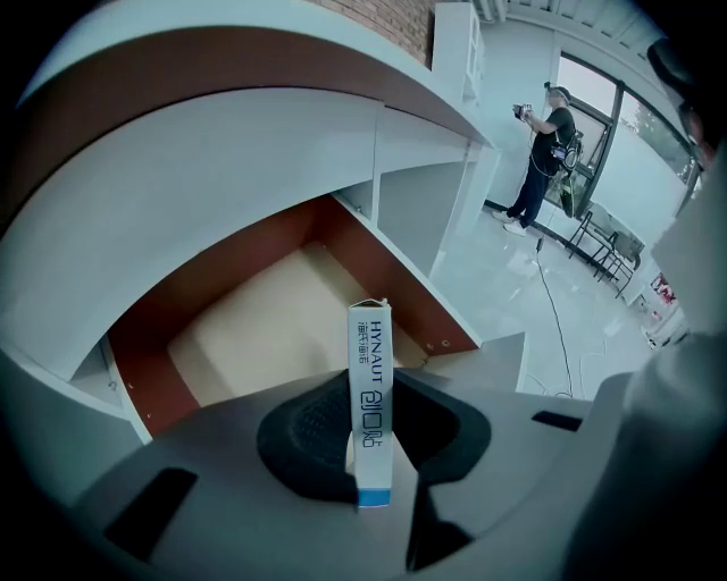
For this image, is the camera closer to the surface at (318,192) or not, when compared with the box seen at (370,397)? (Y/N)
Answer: N
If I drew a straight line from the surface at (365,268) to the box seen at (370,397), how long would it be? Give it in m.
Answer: ~0.173 m
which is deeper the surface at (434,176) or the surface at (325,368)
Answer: the surface at (434,176)
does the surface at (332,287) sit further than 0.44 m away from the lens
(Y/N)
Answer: N
